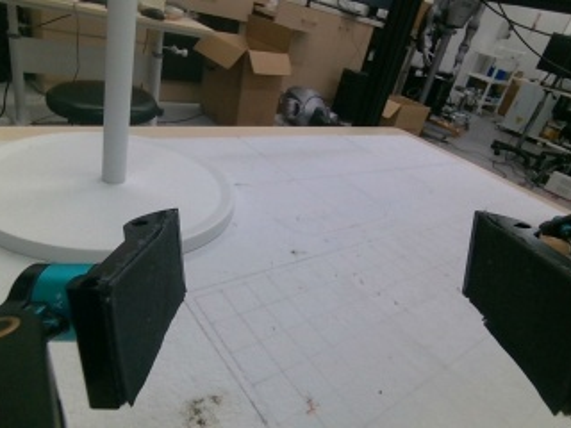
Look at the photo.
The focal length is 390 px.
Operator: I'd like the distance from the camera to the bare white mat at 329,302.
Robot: 11.0 inches
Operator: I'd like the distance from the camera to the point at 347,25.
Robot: 122.2 inches
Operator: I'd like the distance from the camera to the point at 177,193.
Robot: 13.5 inches
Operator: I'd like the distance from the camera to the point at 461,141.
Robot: 142.5 inches
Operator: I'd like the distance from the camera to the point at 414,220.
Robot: 17.1 inches
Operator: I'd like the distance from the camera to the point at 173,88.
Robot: 103.0 inches
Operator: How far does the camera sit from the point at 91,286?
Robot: 2.5 inches
